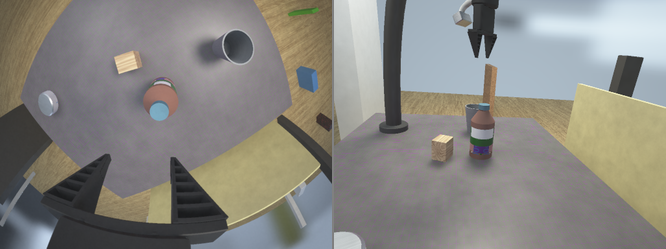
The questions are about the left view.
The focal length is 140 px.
From where the picture was taken, the can at pixel (x=48, y=102) is about 31.9 centimeters away.
Point (x=45, y=82) lies at roughly 31.9 centimeters from the camera.
Looking through the camera, point (x=148, y=45) is about 28.8 centimeters away.
The picture puts the cup at pixel (x=234, y=47) at a depth of 26.0 centimeters.
From the cup at pixel (x=234, y=47) to point (x=45, y=82) it is 58.6 centimeters.
The estimated distance from the bottle at pixel (x=161, y=96) to the can at pixel (x=48, y=102) is 38.5 centimeters.
Judging by eye, the bottle at pixel (x=161, y=96) is 22.2 centimeters from the camera.
